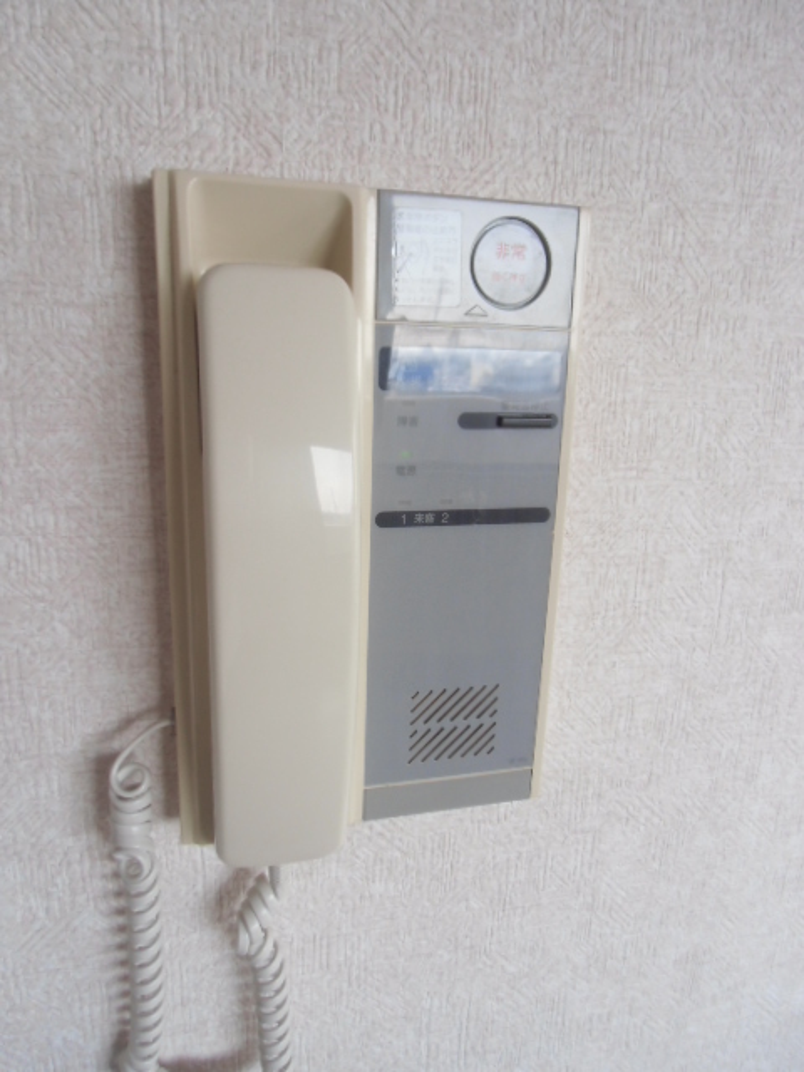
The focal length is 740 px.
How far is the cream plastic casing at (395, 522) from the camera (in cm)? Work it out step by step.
Edge pixels: (348, 184), (300, 861)
Real span ~ 22.8 cm
Apparent span = sqrt((348 - 300)**2 + (861 - 184)**2) = 679 px
Depth = focal length * real span / apparent span = 740 * 22.8 / 679 = 24.8 cm
